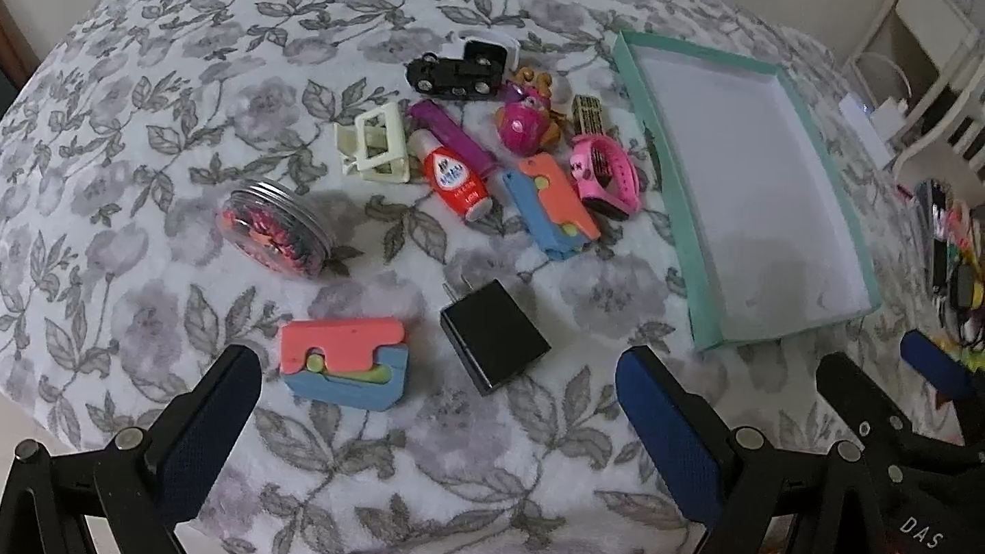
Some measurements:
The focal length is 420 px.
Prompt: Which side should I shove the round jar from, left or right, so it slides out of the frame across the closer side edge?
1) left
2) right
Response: 2

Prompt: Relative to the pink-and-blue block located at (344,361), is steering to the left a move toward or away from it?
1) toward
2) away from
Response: 1

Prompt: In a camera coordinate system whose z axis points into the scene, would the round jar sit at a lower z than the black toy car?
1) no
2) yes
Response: 2

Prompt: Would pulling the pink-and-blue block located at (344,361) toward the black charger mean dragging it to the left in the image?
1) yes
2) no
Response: 2

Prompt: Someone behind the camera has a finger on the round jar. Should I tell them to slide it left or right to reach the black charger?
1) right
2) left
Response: 1

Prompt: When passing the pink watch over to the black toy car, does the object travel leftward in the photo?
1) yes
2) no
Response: 1

